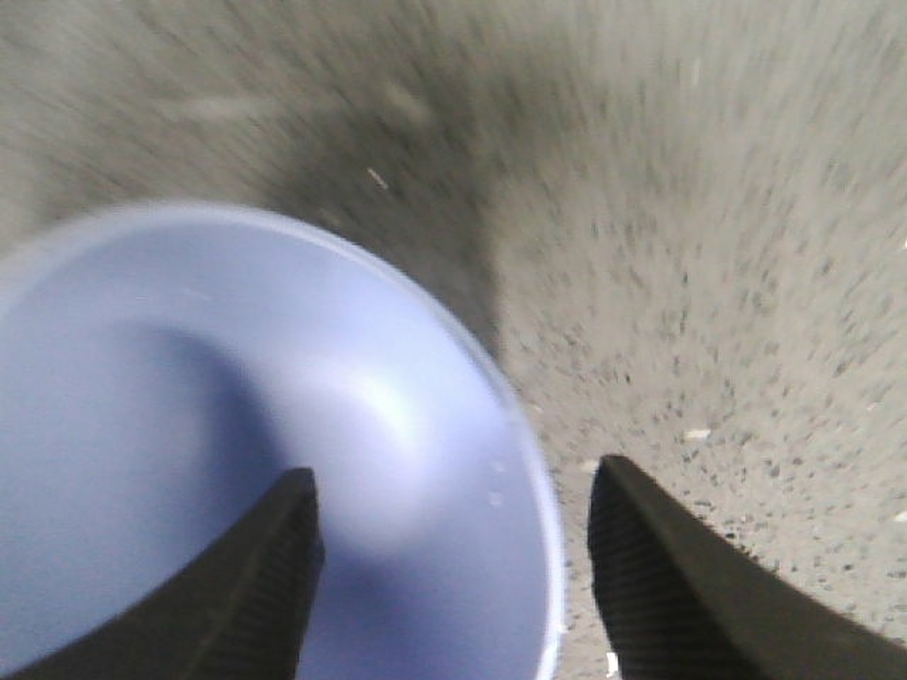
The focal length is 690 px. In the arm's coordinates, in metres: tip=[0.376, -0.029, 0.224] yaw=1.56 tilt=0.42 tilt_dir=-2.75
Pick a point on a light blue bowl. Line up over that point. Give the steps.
Light blue bowl: pixel (196, 350)
Where the gripper would land: (494, 467)
Offset right in the image: about -0.089 m
Offset up in the image: about 0.029 m
Image right, in the arm's axes = (cos(yaw), sin(yaw)) = (cos(1.56), sin(1.56)) = (0.011, 1.000)
Image up, in the arm's axes = (-sin(yaw), cos(yaw)) = (-1.000, 0.011)
Move = offset right * image right + offset up * image up = -0.089 * (0.011, 1.000) + 0.029 * (-1.000, 0.011) = (-0.030, -0.089) m
New position = tip + move = (0.376, -0.029) + (-0.030, -0.089) = (0.346, -0.118) m
Distance to move = sqrt((-0.030)^2 + (-0.089)^2) = 0.094 m
Lined up already (within 0.02 m)? 0.094 >= 0.02, so no
